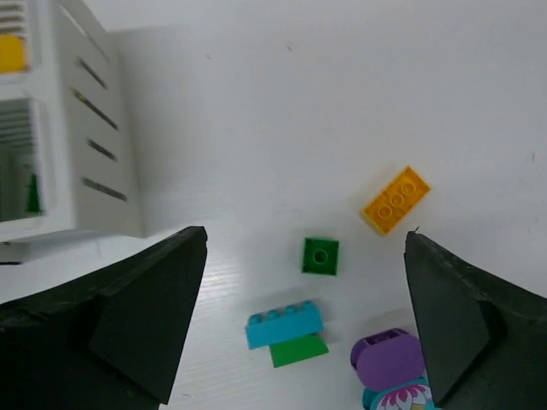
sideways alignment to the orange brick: Right: 78 mm
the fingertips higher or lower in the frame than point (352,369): Higher
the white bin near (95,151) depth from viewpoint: 277 mm
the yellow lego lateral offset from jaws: Left: 225 mm
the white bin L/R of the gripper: Left
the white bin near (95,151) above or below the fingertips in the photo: Above
